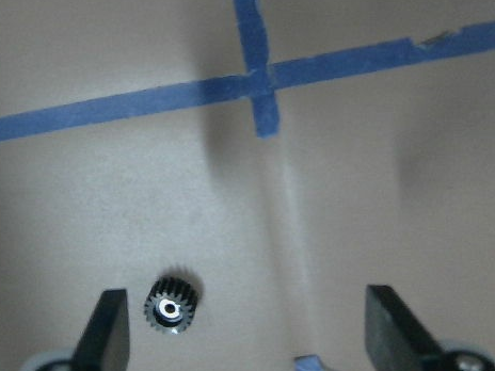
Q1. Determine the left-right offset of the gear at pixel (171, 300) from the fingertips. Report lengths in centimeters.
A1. left: 2.8cm

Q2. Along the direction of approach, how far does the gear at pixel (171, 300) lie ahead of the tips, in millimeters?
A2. 50mm

